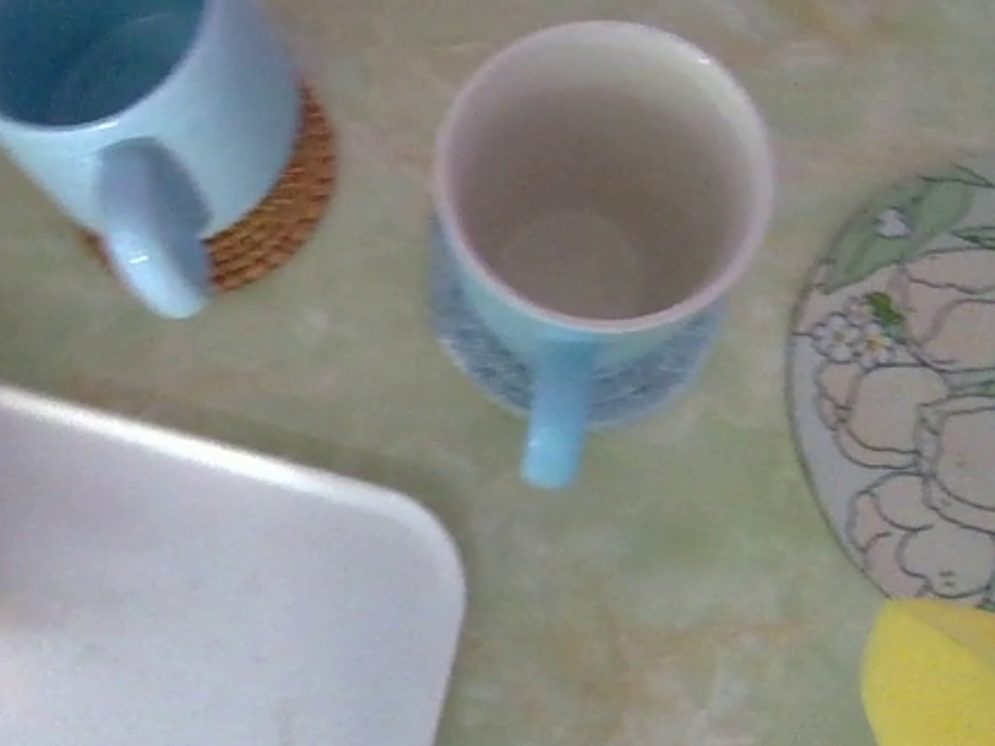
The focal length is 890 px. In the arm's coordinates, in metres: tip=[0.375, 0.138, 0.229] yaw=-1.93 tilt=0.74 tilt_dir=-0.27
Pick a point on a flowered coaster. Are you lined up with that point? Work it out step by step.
Flowered coaster: at (980, 418)
Where the gripper would land, going straight down: (479, 602)
Offset right in the image ≈ 0.174 m
Offset up in the image ≈ 0.056 m
Image right, in the arm's axes = (cos(yaw), sin(yaw)) = (cos(-1.93), sin(-1.93)) = (-0.352, -0.936)
Image up, in the arm's axes = (-sin(yaw), cos(yaw)) = (0.936, -0.352)
Move = offset right × image right + offset up × image up = 0.174 × (-0.352, -0.936) + 0.056 × (0.936, -0.352) = (-0.009, -0.183) m
New position = tip + move = (0.375, 0.138) + (-0.009, -0.183) = (0.366, -0.045) m
Distance to move = √((-0.009)² + (-0.183)²) = 0.183 m
Lined up (within 0.02 m)? 0.183 ≥ 0.02, so no
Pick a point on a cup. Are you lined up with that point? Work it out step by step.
Cup: at (597, 214)
Where the gripper would land, going straight down: (479, 602)
Offset right in the image ≈ 0.049 m
Offset up in the image ≈ 0.133 m
Image right, in the arm's axes = (cos(yaw), sin(yaw)) = (cos(-1.93), sin(-1.93)) = (-0.352, -0.936)
Image up, in the arm's axes = (-sin(yaw), cos(yaw)) = (0.936, -0.352)
Move = offset right × image right + offset up × image up = 0.049 × (-0.352, -0.936) + 0.133 × (0.936, -0.352) = (0.107, -0.093) m
New position = tip + move = (0.375, 0.138) + (0.107, -0.093) = (0.482, 0.045) m
Distance to move = √(0.107² + (-0.093)²) = 0.142 m
Lined up (within 0.02 m)? 0.142 ≥ 0.02, so no
